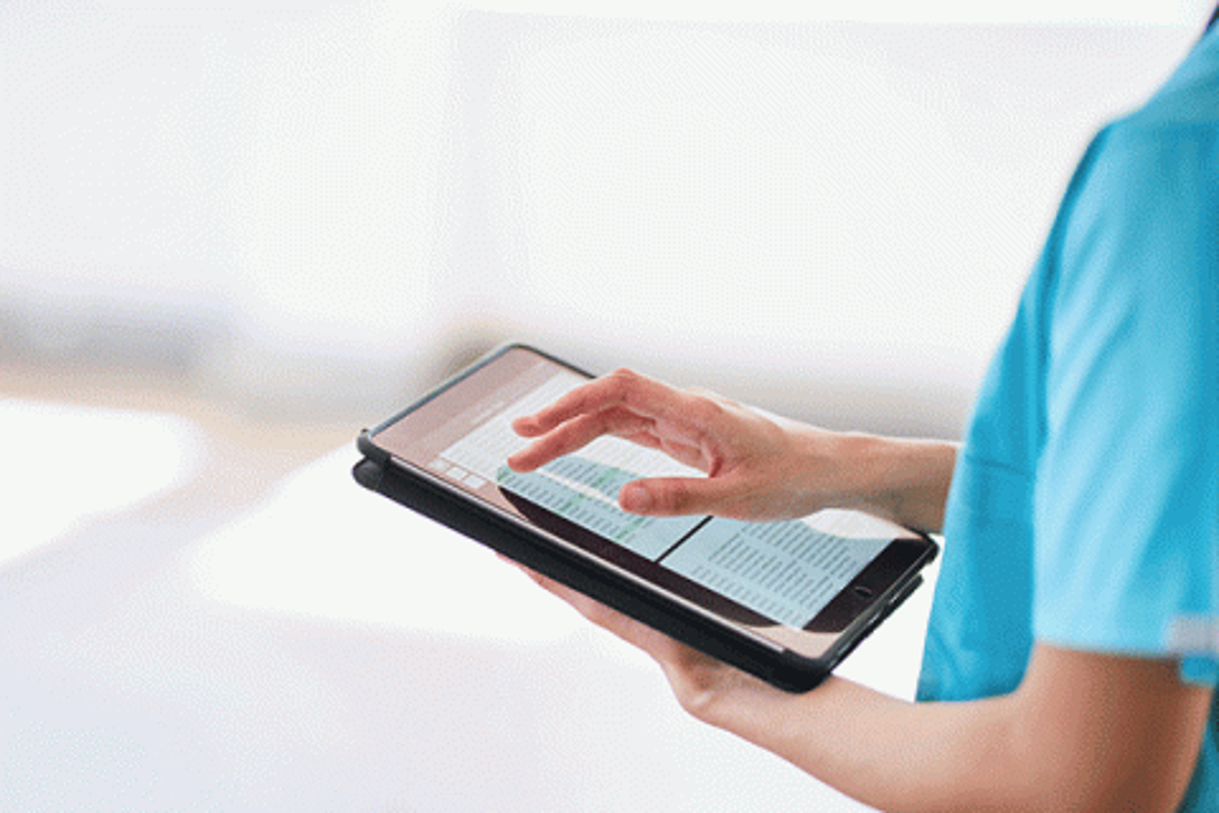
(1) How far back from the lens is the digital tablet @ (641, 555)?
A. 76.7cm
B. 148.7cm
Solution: A. 76.7cm
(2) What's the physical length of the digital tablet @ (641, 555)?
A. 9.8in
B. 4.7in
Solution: A. 9.8in
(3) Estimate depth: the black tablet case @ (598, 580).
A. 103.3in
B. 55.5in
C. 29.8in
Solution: C. 29.8in
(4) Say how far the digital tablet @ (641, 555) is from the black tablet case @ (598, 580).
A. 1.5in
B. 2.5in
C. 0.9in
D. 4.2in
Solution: C. 0.9in
